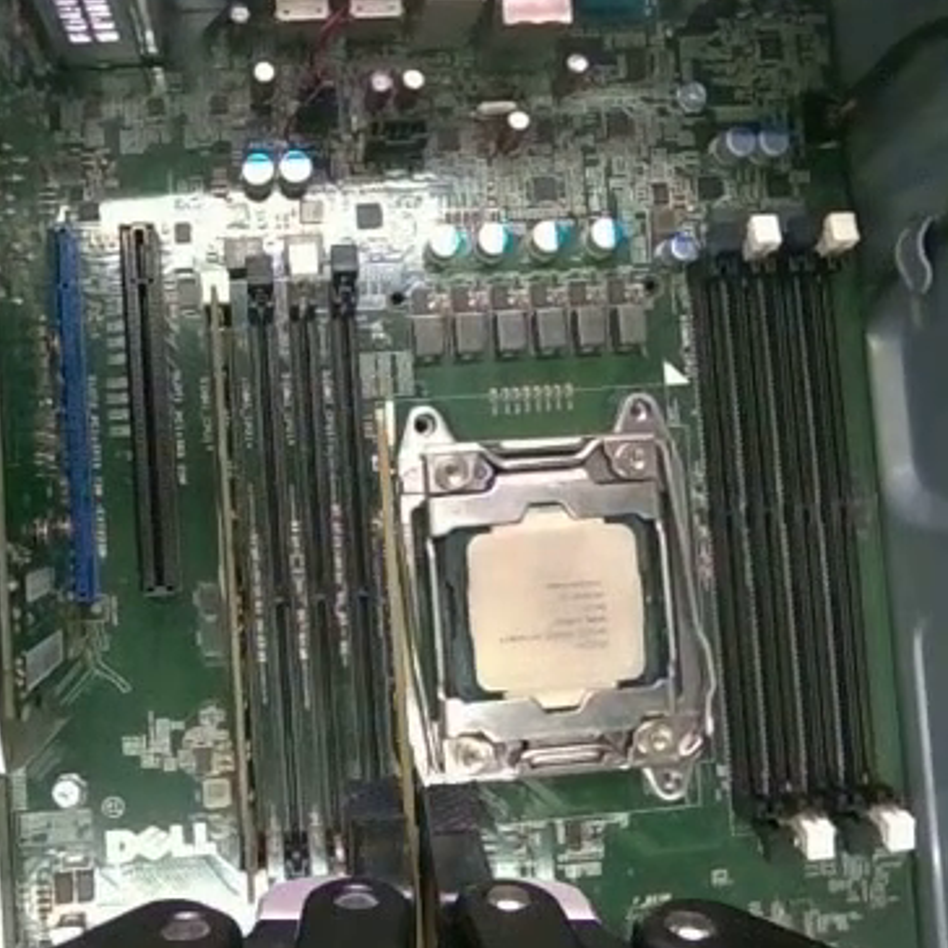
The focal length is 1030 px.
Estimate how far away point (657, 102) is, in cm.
27.1
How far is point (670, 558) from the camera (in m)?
0.261
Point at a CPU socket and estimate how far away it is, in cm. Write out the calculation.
Pixel: (556, 628)
Opposite edges: (549, 437), (565, 773)
Span in the image = sqrt((565 - 549)**2 + (773 - 437)**2) = 336 px
Real span ~ 8.3 cm
Depth = focal length * real span / span in the image = 1030 * 8.3 / 336 = 25.4 cm
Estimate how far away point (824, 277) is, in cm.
26.6
